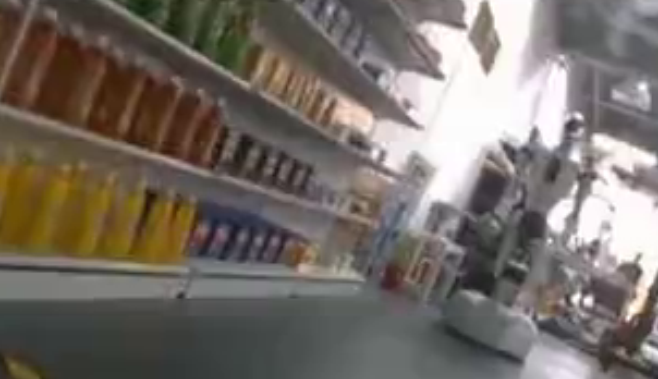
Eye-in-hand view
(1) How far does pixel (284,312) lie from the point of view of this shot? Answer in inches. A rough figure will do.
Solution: 123 in.
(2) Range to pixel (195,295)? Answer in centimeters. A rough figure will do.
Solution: 266 cm.
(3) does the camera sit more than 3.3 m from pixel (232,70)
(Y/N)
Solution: N.
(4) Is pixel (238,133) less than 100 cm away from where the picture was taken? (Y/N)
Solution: N.
